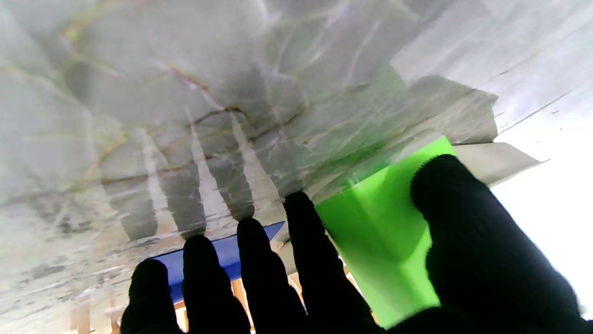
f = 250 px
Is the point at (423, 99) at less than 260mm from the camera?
Yes
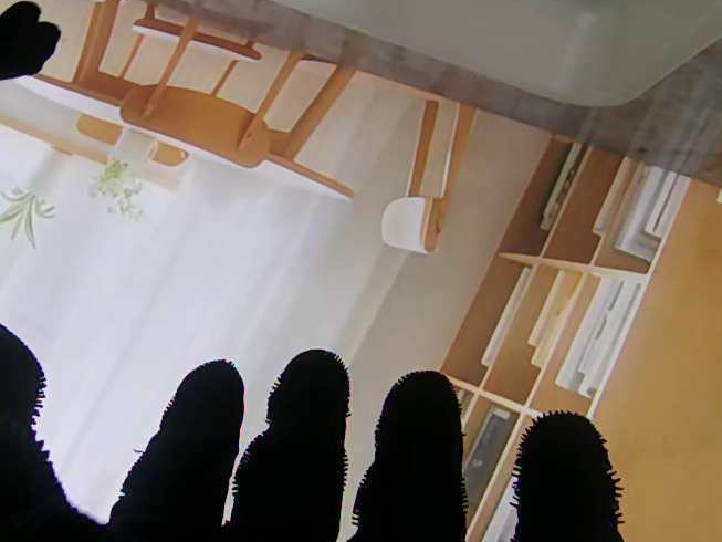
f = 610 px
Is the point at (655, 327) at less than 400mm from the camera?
No
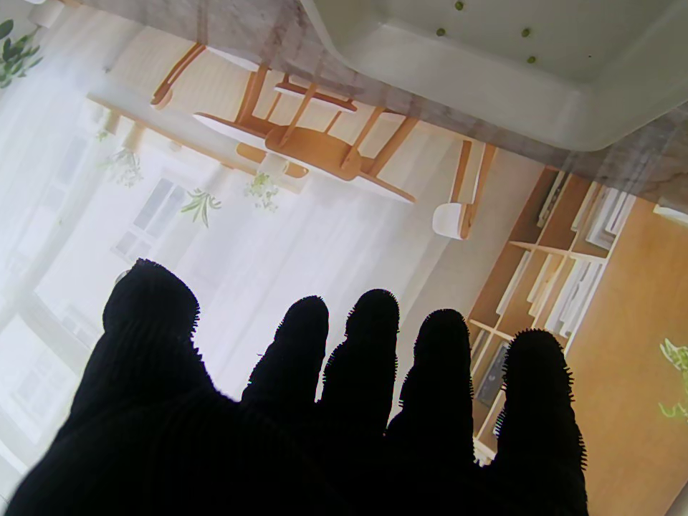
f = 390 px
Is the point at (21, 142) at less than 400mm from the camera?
No
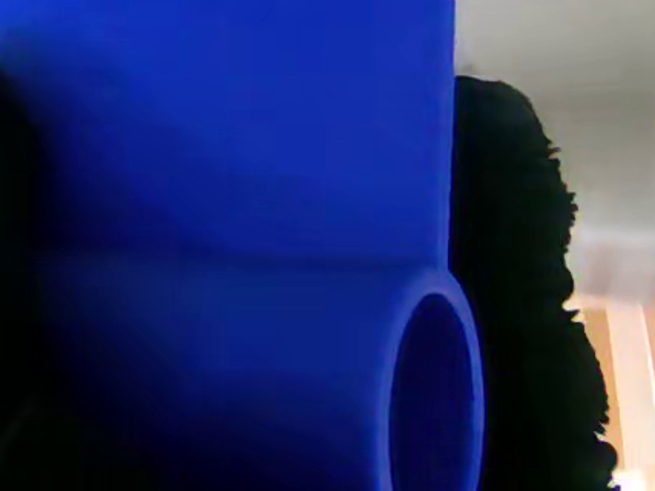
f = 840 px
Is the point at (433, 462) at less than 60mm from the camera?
No
